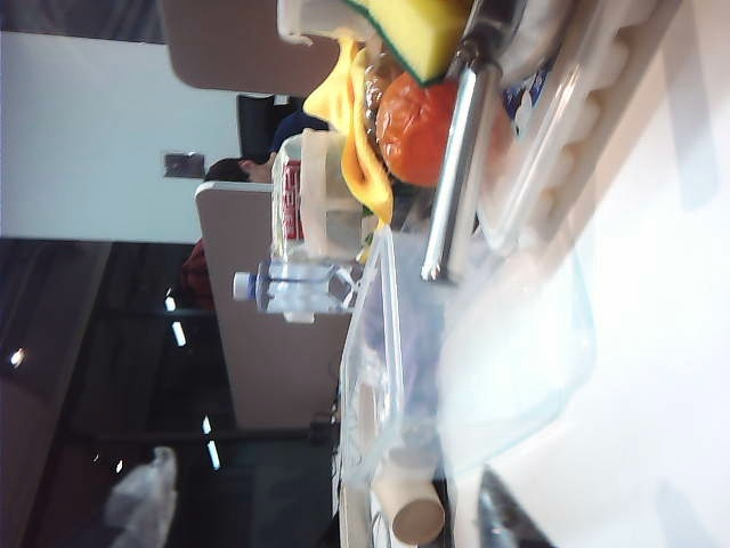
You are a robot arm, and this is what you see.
Input: distance from camera to pixel (58, 339)?
(A) 43.3 feet (B) 5.6 feet (C) 22.0 feet (D) 11.1 feet
Output: D
Input: distance from camera to pixel (57, 17)?
(A) 8.9 feet (B) 16.5 feet (C) 4.8 feet (D) 2.6 feet
Output: A
Input: distance from camera to pixel (586, 356)?
(A) 0.6 feet (B) 0.9 feet
Output: B
Input: distance from camera to pixel (78, 103)?
(A) 7.6 feet (B) 4.4 feet
Output: A
Input: distance from camera to pixel (280, 496)?
(A) 22.2 feet (B) 13.4 feet
Output: B
